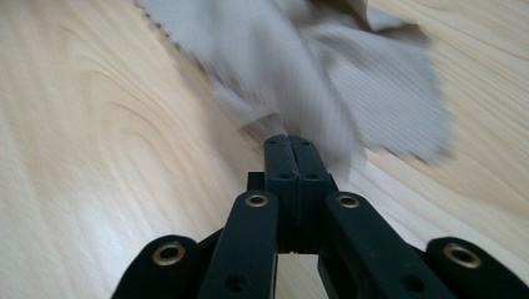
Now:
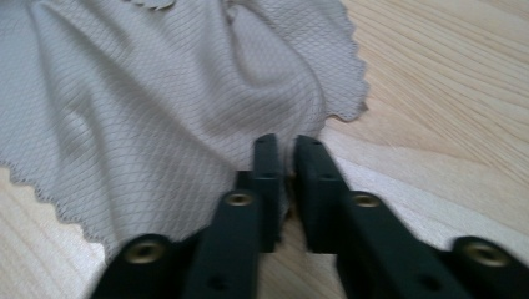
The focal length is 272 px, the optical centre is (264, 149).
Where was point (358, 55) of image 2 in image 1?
[448, 107]
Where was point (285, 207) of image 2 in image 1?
hidden
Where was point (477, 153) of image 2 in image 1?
out of view
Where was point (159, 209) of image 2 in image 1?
hidden
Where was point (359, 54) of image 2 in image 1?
[450, 106]
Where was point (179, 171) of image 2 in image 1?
hidden
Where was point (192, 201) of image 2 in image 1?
hidden
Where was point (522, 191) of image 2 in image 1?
out of view
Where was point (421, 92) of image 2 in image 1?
[510, 156]
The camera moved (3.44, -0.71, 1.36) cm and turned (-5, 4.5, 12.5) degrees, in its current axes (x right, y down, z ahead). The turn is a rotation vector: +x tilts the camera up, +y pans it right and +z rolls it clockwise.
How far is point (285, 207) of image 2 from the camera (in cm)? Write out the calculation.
In image 1: hidden, so can't triangulate
Estimated depth ≈ 9.2 cm
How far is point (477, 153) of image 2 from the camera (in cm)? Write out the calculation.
In image 1: out of view, so can't triangulate
Estimated depth ≈ 11.8 cm
